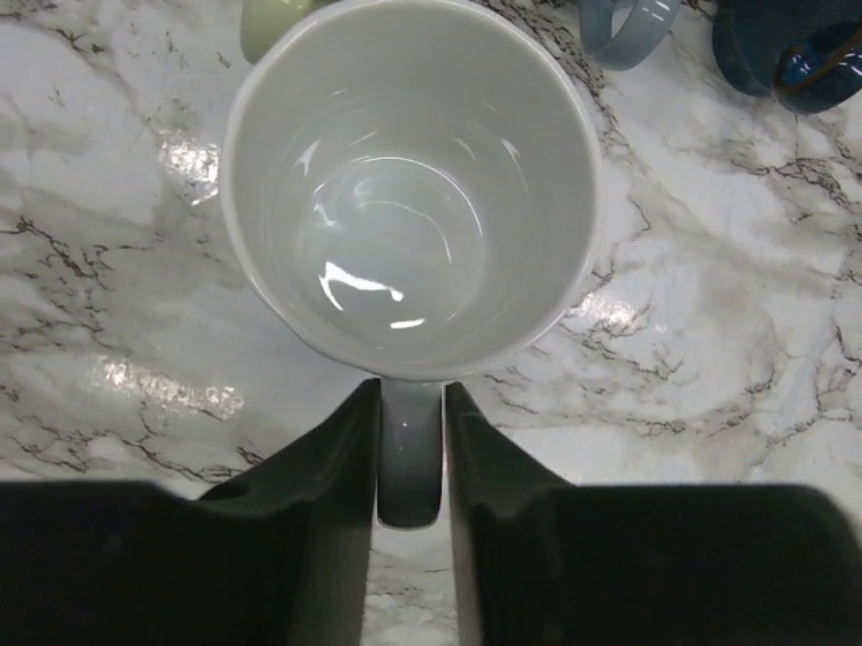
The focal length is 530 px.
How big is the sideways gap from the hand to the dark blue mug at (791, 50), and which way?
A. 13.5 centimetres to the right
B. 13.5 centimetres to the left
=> A
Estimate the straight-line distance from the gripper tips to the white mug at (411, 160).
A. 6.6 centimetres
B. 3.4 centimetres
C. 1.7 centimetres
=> A
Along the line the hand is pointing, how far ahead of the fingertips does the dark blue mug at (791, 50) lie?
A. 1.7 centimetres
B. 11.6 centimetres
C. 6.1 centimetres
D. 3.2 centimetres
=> B
